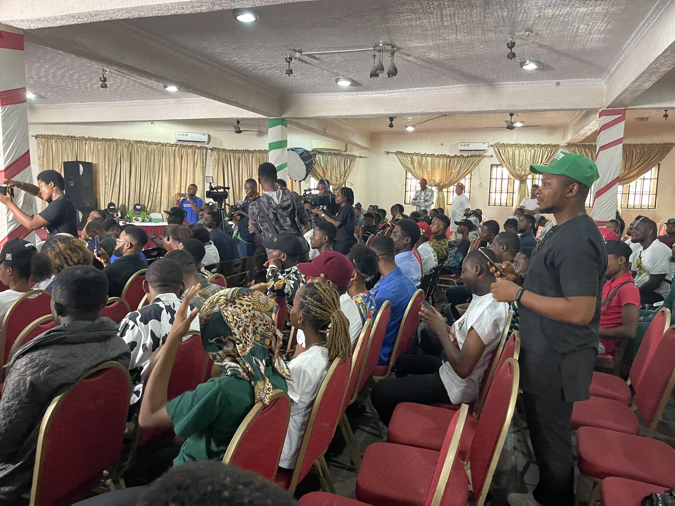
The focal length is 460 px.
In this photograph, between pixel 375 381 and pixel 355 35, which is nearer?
pixel 375 381

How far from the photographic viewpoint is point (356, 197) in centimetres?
1505

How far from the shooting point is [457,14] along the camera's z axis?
4203 mm

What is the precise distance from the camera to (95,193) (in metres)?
10.5

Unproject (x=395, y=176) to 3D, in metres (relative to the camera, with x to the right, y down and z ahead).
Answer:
(1.81, -2.40, 14.43)

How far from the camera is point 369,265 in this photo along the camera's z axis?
284cm

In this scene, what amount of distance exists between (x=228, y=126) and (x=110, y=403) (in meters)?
11.2

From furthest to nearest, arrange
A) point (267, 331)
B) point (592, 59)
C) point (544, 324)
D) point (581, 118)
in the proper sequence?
point (581, 118) > point (592, 59) > point (544, 324) > point (267, 331)

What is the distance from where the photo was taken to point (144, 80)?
6.92 meters

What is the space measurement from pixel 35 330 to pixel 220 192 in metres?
4.39

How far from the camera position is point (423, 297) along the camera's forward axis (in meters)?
2.80

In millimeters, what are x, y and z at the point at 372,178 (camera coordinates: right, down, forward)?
(1133, -2387, 14742)

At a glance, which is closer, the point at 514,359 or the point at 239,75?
the point at 514,359

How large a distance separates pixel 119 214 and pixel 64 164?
65.8 inches

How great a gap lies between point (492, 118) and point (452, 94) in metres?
4.27

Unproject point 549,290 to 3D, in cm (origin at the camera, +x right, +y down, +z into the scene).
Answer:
(77, 14, 167)

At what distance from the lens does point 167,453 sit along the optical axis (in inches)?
66.3

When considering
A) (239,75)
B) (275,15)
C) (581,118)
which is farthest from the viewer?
(581,118)

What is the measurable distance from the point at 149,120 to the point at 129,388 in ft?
26.4

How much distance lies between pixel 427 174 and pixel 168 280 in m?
12.4

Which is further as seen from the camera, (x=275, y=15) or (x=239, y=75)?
(x=239, y=75)

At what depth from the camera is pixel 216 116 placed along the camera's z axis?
8.05 metres

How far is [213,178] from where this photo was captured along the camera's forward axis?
11.7 meters
